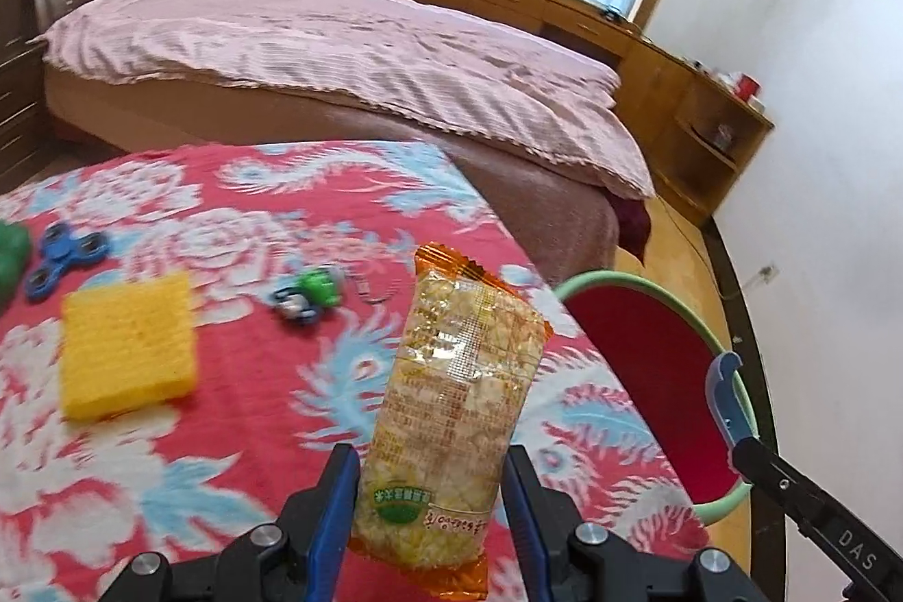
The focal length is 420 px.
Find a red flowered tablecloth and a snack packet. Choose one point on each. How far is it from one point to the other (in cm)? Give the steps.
Red flowered tablecloth: pixel (220, 443), depth: about 17.1 cm
Snack packet: pixel (451, 421), depth: about 11.4 cm
Gap across the image: about 10.4 cm
Depth gap = 17.1 - 11.4 = 5.7 cm
Straight-line distance = sqrt(gap across the image^2 + depth gap^2) = sqrt(10.4^2 + 5.7^2) = 11.9 cm
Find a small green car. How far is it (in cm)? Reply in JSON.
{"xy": [310, 295], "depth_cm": 22.0}
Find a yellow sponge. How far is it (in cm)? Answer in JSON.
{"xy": [128, 346], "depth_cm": 16.8}
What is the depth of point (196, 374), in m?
0.175
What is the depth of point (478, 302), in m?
0.125
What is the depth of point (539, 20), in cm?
212.7
